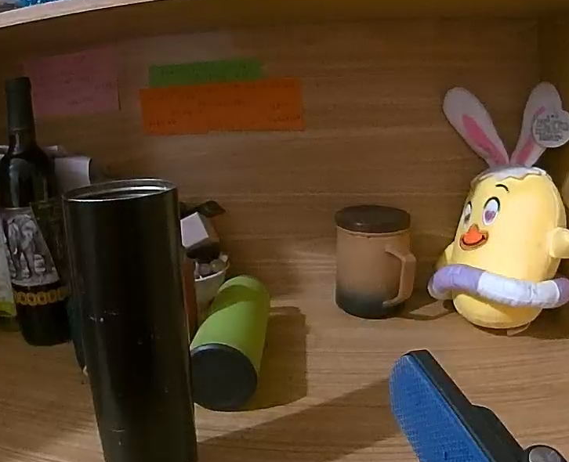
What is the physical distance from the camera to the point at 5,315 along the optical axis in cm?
50.9

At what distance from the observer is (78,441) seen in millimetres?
335

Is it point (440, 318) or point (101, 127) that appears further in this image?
point (101, 127)

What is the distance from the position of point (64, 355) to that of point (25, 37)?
1.166ft

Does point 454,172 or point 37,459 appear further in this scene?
point 454,172

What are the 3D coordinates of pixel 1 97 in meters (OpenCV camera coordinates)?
(-0.404, -0.198, 0.597)

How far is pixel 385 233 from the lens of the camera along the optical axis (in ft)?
1.723

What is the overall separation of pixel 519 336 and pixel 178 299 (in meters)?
0.413

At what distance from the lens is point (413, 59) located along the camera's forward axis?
55.9cm

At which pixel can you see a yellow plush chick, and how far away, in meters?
(507,240), 0.462 meters

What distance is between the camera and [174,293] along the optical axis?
254 millimetres

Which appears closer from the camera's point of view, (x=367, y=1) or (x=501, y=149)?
(x=367, y=1)

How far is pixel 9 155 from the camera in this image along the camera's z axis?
0.441 meters

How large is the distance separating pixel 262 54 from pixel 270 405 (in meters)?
0.405

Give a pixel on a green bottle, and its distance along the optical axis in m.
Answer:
[230,341], 0.384 m

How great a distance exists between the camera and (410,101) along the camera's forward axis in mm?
574

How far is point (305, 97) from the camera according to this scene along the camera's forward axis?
22.96 inches

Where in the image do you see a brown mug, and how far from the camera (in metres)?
(374, 261), 0.534 metres

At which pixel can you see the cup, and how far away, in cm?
(132, 339), 24.2 cm

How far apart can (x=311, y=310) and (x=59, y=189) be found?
12.88 inches

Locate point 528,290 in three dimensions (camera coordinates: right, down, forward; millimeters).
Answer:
(242, 58, 429)
